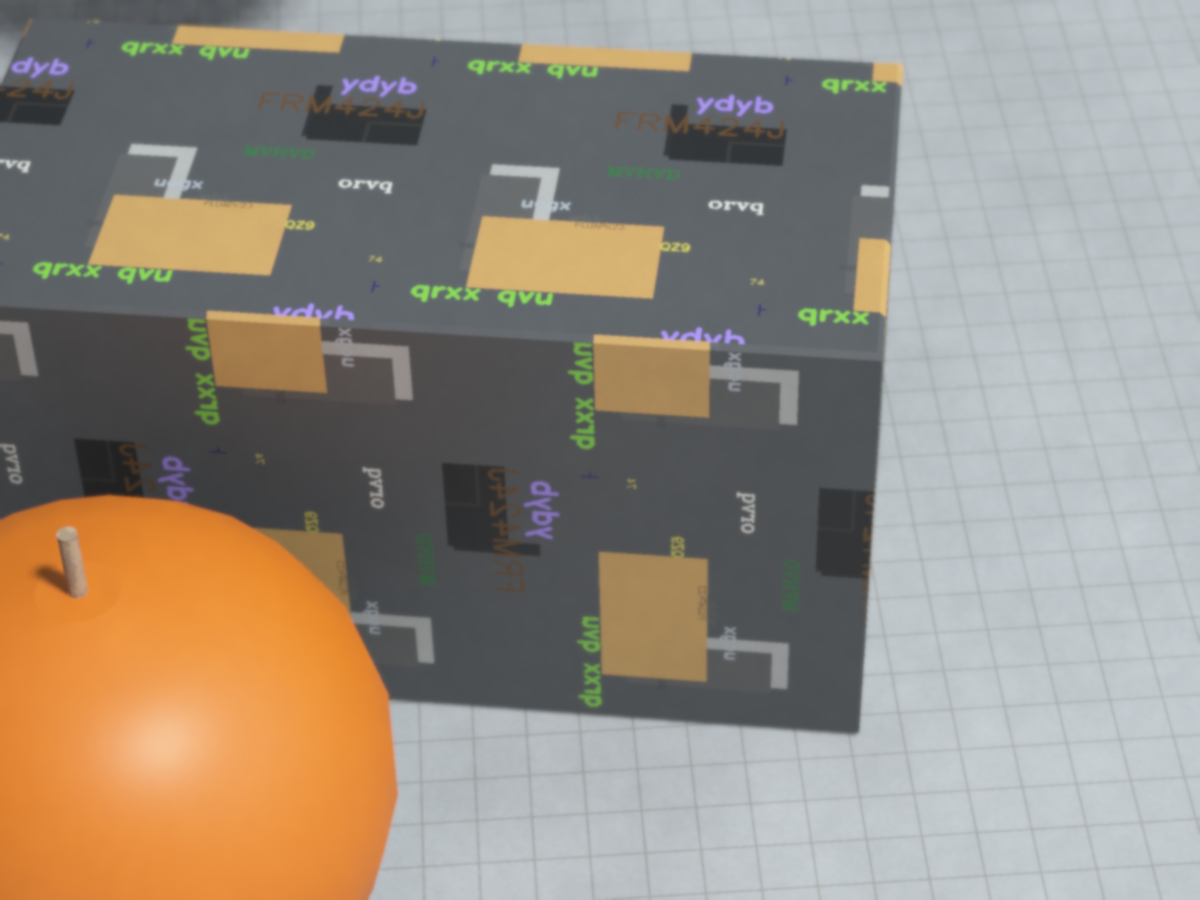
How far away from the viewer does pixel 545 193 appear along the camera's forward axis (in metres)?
0.423

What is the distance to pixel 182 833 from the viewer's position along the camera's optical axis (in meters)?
0.363

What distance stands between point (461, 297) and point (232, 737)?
0.240 ft

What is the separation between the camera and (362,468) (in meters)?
0.421

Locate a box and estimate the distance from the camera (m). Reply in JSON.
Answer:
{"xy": [474, 343], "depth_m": 0.402}

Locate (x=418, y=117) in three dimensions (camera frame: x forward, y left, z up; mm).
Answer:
(437, 27, 49)

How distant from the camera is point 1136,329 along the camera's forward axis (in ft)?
1.689

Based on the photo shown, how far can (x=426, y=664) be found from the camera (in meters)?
0.447

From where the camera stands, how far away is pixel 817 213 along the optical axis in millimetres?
418

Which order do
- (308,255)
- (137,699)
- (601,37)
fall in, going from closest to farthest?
(137,699), (308,255), (601,37)

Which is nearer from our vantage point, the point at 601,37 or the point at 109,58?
the point at 109,58

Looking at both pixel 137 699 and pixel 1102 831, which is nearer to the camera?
pixel 137 699

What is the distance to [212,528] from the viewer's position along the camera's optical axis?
0.390m

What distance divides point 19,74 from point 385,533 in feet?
0.295

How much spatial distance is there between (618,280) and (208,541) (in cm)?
6.8

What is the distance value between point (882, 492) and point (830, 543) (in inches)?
2.65

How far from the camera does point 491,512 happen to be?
0.424 meters

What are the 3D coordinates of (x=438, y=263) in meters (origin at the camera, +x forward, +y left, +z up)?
(0.412, 0.022, 0.026)
